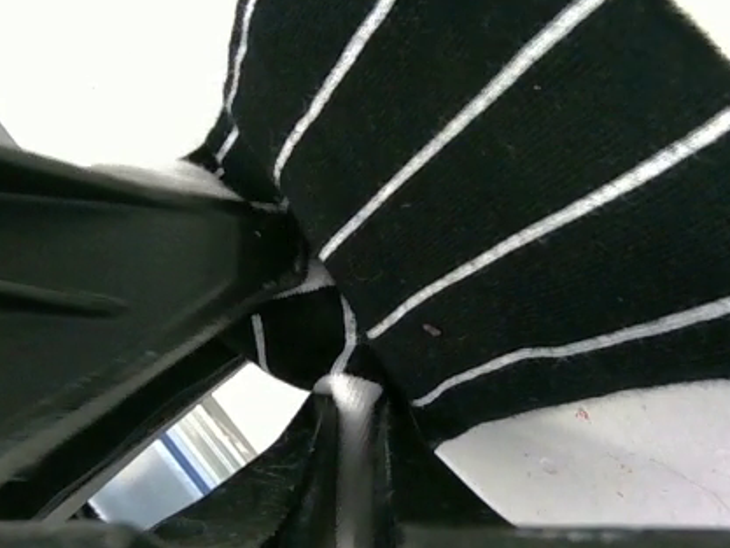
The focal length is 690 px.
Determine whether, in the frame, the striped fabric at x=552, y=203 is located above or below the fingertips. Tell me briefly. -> In the frame, the striped fabric at x=552, y=203 is above the fingertips.
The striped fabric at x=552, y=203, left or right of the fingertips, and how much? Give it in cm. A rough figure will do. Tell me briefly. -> For the striped fabric: 3cm to the right.
